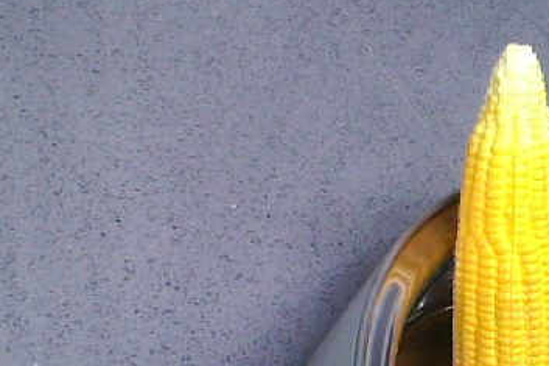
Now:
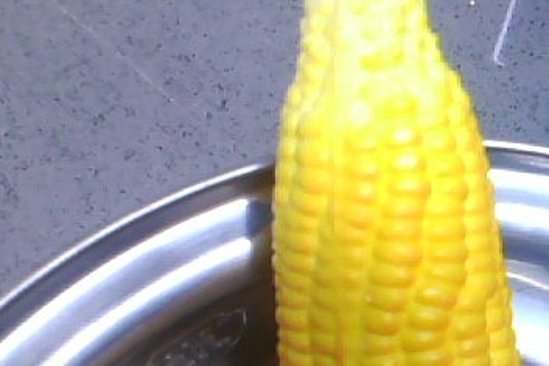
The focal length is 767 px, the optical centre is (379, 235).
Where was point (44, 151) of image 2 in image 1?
[362, 144]
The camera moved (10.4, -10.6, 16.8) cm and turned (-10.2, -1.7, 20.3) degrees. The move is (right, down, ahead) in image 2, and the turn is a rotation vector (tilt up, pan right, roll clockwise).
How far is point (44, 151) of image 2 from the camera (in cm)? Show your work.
In image 1: (362, 144)
Lens distortion: small
Corrected for the turn = (362, 144) rotated by (10.2, 1.7, -20.3) degrees = (328, 12)
Shift in x = 328 - 44 = 284 px
Pixels from centre = 328 - 379 = -51 px
Depth = (focal length × move right - pixels from centre × move ahead) / shift = (767 × 10.4 - (-51) × 16.8) / 284 = (7976.8 - (-856.8)) / 284 = 8833.6 / 284 = 31.1 cm
